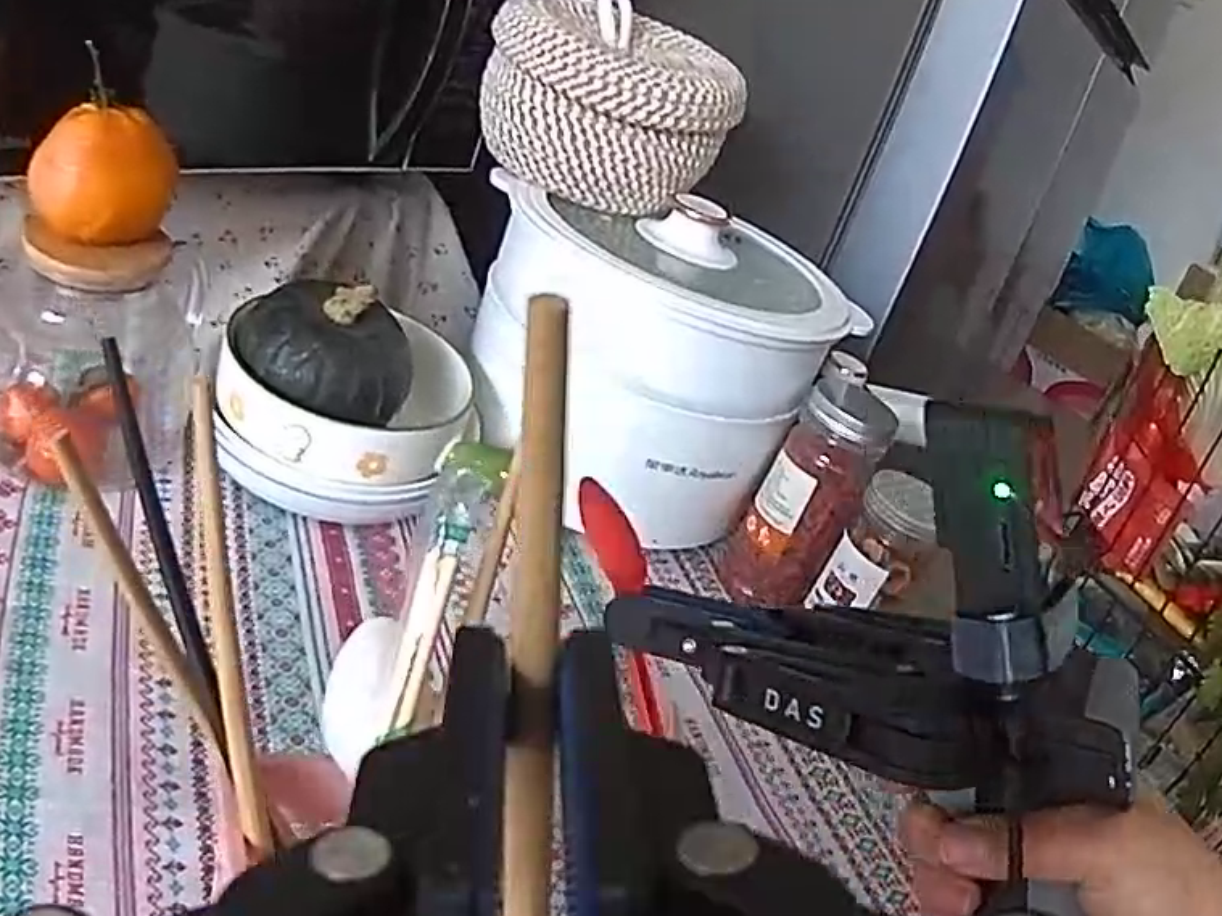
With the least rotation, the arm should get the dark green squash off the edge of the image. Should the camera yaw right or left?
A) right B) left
A

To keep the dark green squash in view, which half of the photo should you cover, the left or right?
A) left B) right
B

